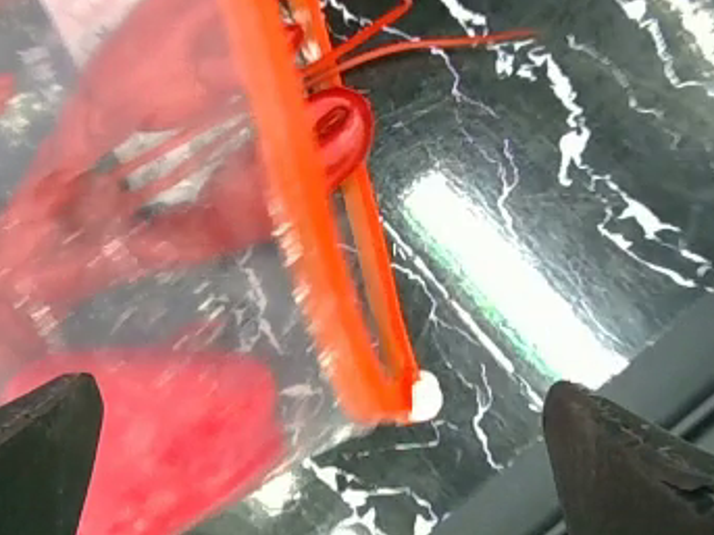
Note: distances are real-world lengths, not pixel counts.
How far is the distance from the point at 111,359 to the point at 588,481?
0.198 m

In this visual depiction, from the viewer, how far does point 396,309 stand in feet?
1.047

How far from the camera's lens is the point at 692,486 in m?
0.096

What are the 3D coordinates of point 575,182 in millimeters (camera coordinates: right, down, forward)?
(85, -33, 320)

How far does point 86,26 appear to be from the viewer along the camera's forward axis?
250mm

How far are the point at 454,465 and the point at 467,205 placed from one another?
0.104 meters

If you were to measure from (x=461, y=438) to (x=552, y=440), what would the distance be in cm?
18.4

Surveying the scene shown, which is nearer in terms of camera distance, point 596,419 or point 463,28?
point 596,419

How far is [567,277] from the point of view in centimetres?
32.1

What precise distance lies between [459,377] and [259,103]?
0.167 m

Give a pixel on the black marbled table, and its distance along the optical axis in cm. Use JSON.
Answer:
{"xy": [663, 65], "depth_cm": 31.8}

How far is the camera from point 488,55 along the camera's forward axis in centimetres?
32.0

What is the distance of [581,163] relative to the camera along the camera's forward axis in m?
0.320

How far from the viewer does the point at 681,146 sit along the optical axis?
0.319 meters

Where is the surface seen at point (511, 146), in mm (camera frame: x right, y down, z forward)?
(60, -47, 321)

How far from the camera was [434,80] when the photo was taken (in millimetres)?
321

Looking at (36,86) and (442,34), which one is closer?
(36,86)
